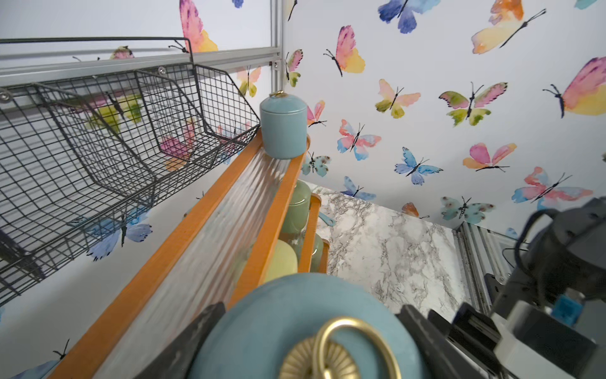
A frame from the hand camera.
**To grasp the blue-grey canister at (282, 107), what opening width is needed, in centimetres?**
7.4 centimetres.

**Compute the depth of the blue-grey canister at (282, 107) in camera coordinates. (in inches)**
12.7 inches.

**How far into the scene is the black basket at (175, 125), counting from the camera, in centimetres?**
42.7 centimetres.

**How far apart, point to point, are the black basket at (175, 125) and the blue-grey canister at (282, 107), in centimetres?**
25.1 centimetres.

